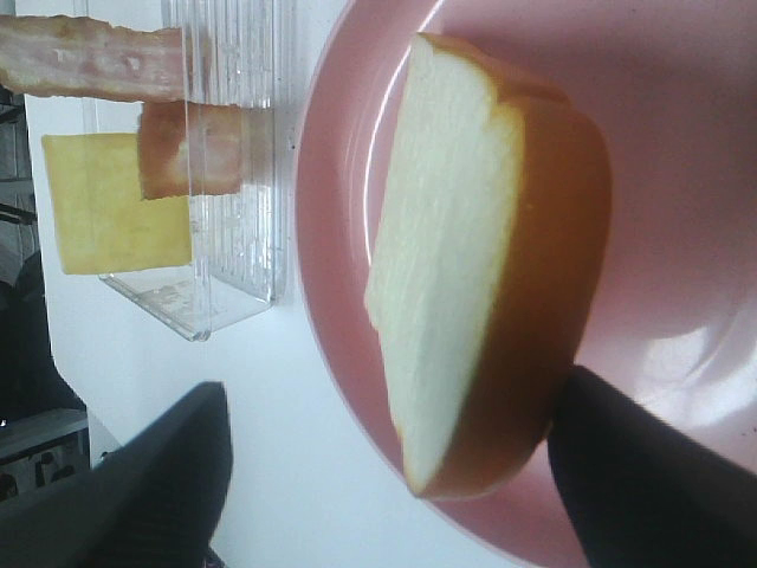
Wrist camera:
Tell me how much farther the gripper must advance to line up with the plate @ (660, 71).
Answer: 6.8 cm.
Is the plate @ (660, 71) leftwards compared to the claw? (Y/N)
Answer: N.
